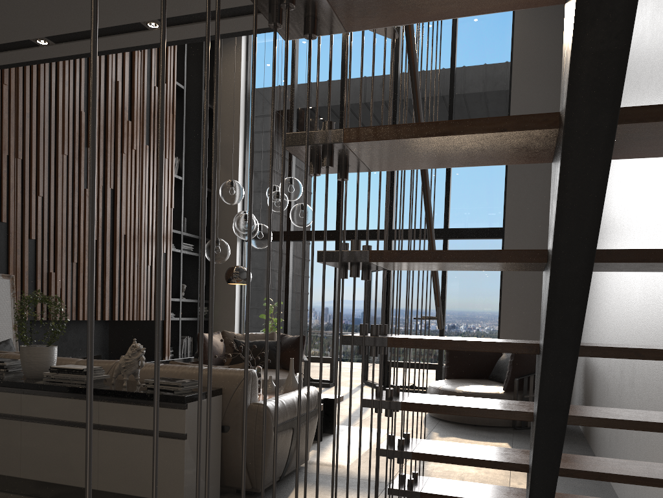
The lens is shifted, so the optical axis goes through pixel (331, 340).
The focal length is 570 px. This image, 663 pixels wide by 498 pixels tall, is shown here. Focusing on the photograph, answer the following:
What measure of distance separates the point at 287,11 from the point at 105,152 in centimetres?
661

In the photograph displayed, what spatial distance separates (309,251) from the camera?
30.7 ft

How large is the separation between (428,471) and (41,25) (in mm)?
3740

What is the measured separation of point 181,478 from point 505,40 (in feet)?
26.4

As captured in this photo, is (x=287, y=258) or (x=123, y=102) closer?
(x=123, y=102)

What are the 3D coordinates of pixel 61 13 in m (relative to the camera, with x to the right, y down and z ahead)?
(-1.37, -1.66, 2.88)

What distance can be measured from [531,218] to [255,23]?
7793 millimetres

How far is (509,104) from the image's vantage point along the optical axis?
819 centimetres

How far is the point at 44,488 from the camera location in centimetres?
342

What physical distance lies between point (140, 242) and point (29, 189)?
1.80 metres

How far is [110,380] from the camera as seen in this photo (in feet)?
11.9

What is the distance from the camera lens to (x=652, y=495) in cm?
289

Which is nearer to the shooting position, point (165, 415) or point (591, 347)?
point (591, 347)

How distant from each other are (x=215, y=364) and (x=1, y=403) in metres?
3.88

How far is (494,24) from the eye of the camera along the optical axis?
8.32 metres

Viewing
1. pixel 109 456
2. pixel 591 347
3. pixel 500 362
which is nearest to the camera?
pixel 591 347

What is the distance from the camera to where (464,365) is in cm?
717

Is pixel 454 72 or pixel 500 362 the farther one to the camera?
pixel 454 72

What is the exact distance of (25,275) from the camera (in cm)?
578

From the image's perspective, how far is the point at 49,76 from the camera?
5981mm

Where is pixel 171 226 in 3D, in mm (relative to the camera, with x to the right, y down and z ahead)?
(-2299, -1644, 8132)

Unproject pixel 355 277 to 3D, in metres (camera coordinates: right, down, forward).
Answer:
(0.06, -0.17, 1.48)

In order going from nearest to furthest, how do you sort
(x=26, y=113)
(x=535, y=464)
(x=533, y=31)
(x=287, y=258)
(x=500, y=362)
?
(x=535, y=464), (x=26, y=113), (x=500, y=362), (x=533, y=31), (x=287, y=258)
